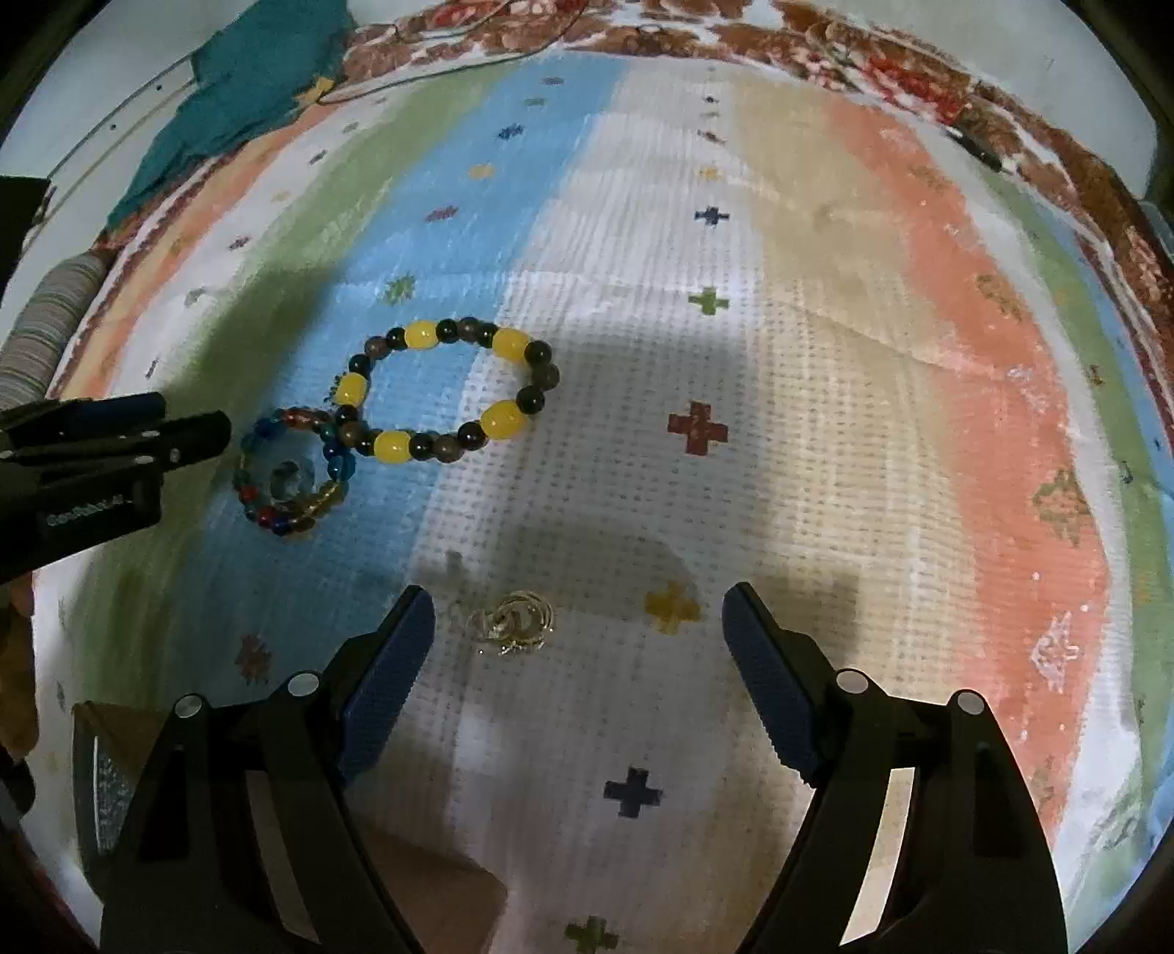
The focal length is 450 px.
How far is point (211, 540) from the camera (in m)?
0.144
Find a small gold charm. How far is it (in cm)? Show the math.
Position in the image: (519, 624)
Edge pixels: (499, 601), (526, 651)
Size in the image = √((526 − 499)² + (651 − 601)²) = 57 px
Real size ≈ 1.7 cm
Depth = focal length × real size ÷ size in the image = 450 × 1.7 ÷ 57 = 13.4 cm
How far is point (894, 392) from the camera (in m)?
0.147
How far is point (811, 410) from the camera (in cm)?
14.6
